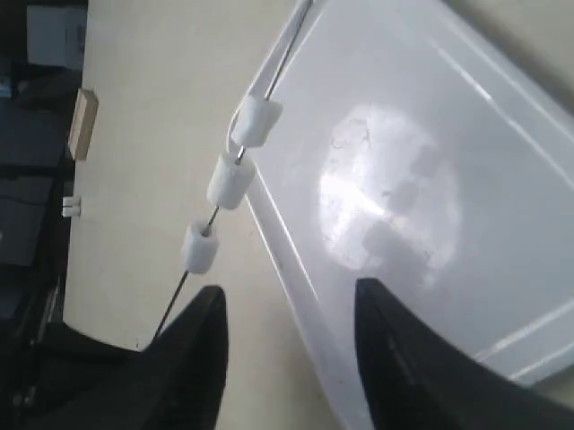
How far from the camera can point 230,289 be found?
0.377 m

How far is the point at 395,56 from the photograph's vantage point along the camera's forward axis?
9.80 inches

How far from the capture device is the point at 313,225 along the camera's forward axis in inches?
11.66

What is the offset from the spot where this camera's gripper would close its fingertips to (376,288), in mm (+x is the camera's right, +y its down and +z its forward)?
(21, -11, -10)

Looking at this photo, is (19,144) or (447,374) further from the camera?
(19,144)

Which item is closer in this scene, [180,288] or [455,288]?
[455,288]

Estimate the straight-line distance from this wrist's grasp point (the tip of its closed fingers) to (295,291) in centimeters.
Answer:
18.3

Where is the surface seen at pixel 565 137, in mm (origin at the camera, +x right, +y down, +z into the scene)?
(110, -23, 176)

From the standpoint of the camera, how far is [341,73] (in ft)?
0.927

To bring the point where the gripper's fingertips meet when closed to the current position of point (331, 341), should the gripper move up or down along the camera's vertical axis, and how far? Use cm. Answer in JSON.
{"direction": "down", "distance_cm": 5.8}

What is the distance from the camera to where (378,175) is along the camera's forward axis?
0.834ft

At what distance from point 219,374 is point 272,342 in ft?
0.753

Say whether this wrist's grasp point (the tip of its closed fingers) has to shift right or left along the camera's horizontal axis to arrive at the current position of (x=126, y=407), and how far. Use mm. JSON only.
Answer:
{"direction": "left", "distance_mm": 25}

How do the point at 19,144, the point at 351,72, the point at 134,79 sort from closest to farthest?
the point at 351,72
the point at 134,79
the point at 19,144

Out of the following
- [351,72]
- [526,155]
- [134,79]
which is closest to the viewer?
[526,155]

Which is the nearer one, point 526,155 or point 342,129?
point 526,155

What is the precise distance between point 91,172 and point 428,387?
2.503 ft

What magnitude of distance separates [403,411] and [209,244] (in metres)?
0.132

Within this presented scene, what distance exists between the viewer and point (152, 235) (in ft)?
1.709

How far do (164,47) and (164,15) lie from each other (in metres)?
0.039

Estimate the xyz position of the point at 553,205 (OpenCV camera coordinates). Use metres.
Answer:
(0.109, 0.004, 0.181)

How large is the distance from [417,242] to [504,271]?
4.6 centimetres

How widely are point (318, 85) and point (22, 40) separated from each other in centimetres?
167.4

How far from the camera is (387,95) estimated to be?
25.2cm

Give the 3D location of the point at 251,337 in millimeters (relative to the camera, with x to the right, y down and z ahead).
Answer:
(-27, 111, 349)

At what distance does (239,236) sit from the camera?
1.213 feet

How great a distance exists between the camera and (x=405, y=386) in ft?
0.251
